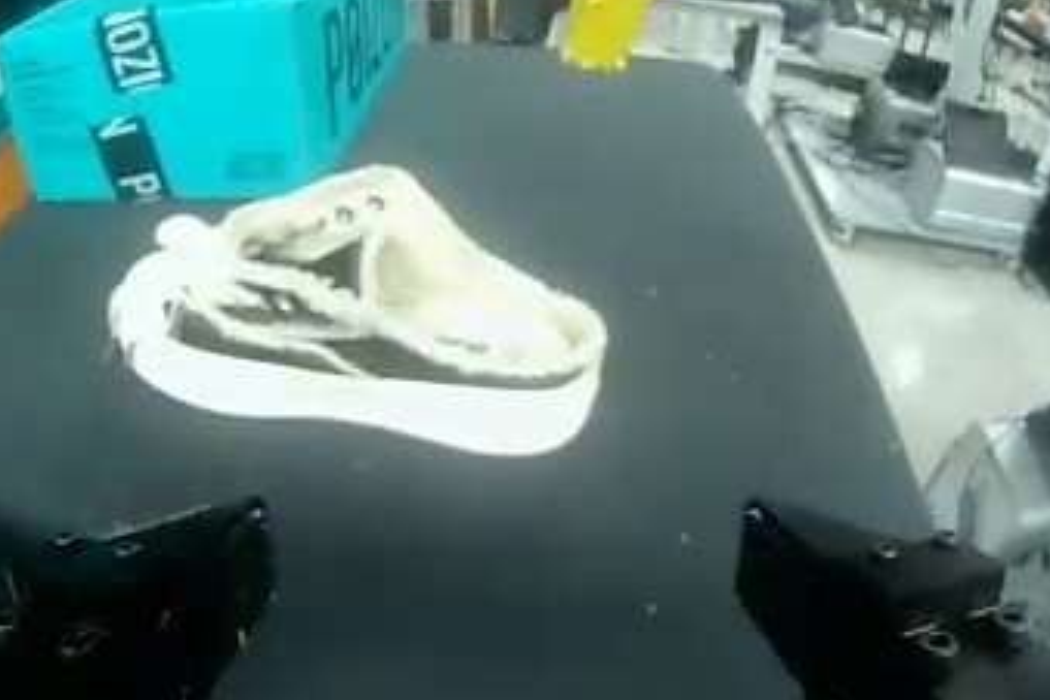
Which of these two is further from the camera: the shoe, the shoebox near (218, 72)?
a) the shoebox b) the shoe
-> a)
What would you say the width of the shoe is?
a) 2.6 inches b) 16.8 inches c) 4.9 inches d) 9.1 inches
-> c)
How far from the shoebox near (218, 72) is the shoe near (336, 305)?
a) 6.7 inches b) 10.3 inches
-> b)
